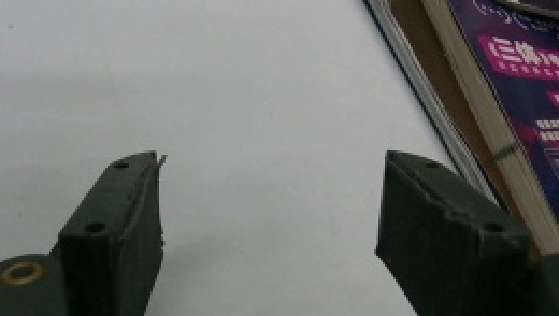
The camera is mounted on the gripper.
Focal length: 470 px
Input: what depth is pixel column 446, row 82 at
Use inches. Format: JSON
Output: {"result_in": 9.0}
Input: how far apart pixel column 334, row 252 and pixel column 504, row 136
Use inches. Format: JSON
Output: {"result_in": 4.2}
Input: Guess how far pixel column 454, row 153 is from the lens. Use inches. Format: JSON
Output: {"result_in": 8.1}
Input: For pixel column 504, row 136 and pixel column 334, row 252, which is farther from the camera? Format: JSON
Output: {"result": "pixel column 504, row 136"}
Input: How far away does pixel column 282, row 104 sit from the point where this was shot in inches? Format: JSON
Output: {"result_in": 7.1}
Input: I'd like the distance from the camera to pixel column 471, row 289. Use inches. Format: JSON
Output: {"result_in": 2.9}
Input: how far is it pixel column 446, row 82 to pixel column 471, row 289
Use inches. Format: JSON
Output: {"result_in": 6.7}
